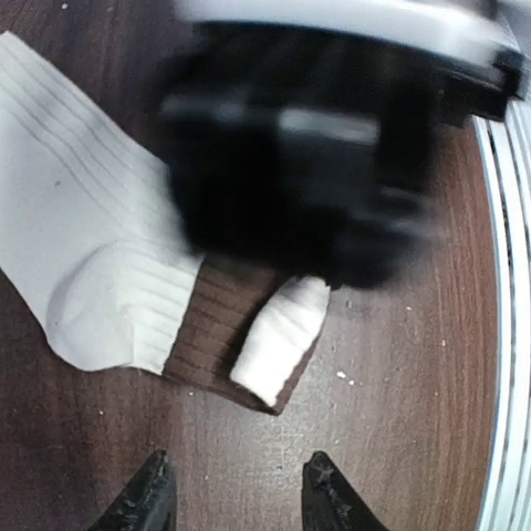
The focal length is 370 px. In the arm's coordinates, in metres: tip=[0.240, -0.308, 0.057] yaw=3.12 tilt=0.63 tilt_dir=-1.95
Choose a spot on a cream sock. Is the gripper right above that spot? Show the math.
Cream sock: pixel (38, 210)
Going straight down, the gripper lands at: (207, 427)
Offset right in the image ~ -0.072 m
Offset up in the image ~ 0.084 m
Image right, in the arm's axes = (cos(yaw), sin(yaw)) = (cos(3.12), sin(3.12)) = (-1.000, 0.022)
Image up, in the arm's axes = (-sin(yaw), cos(yaw)) = (-0.022, -1.000)
Move = offset right * image right + offset up * image up = -0.072 * (-1.000, 0.022) + 0.084 * (-0.022, -1.000) = (0.070, -0.086) m
New position = tip + move = (0.240, -0.308) + (0.070, -0.086) = (0.310, -0.394) m
Distance to move = sqrt(0.070**2 + (-0.086)**2) = 0.111 m
Lined up (within 0.02 m)? 0.111 >= 0.02, so no
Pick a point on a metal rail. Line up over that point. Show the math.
Metal rail: pixel (524, 332)
Going straight down, the gripper lands at: (207, 427)
Offset right in the image ~ 0.222 m
Offset up in the image ~ 0.033 m
Image right, in the arm's axes = (cos(yaw), sin(yaw)) = (cos(3.12), sin(3.12)) = (-1.000, 0.022)
Image up, in the arm's axes = (-sin(yaw), cos(yaw)) = (-0.022, -1.000)
Move = offset right * image right + offset up * image up = 0.222 * (-1.000, 0.022) + 0.033 * (-0.022, -1.000) = (-0.223, -0.028) m
New position = tip + move = (0.240, -0.308) + (-0.223, -0.028) = (0.017, -0.336) m
Distance to move = sqrt((-0.223)**2 + (-0.028)**2) = 0.225 m
Lined up before moving (within 0.02 m)? 0.225 >= 0.02, so no
